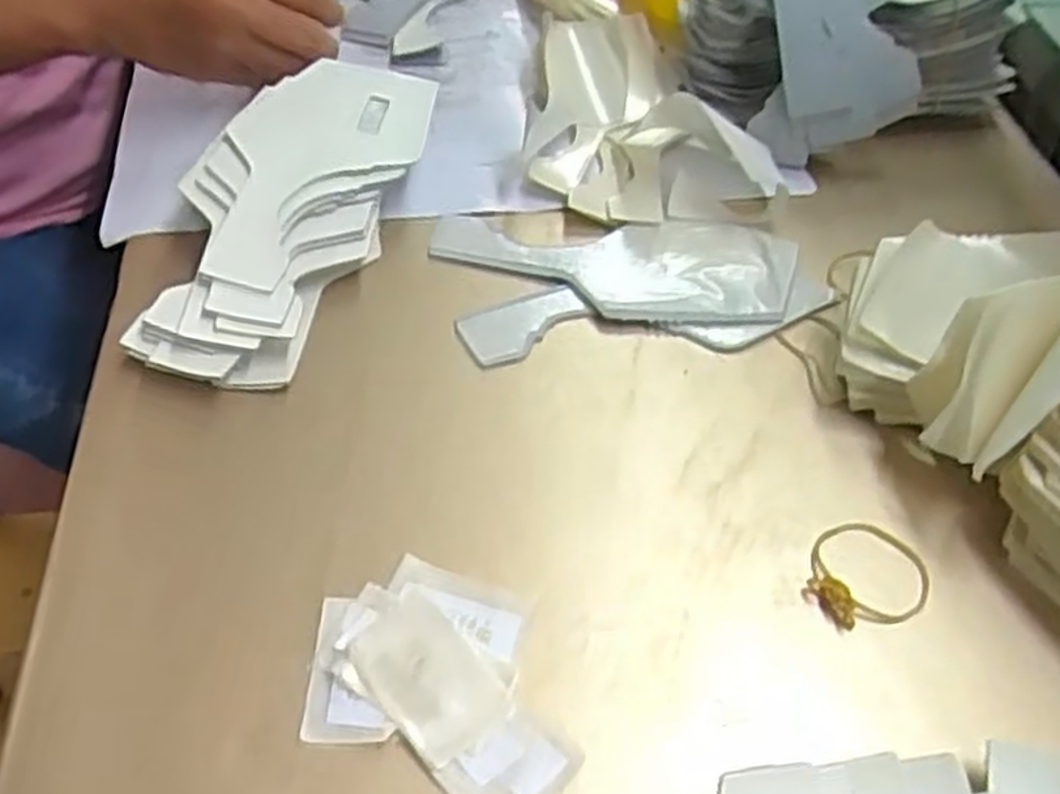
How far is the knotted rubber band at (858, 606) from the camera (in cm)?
37.8
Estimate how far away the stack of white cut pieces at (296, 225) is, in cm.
48.5
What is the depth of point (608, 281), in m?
0.48
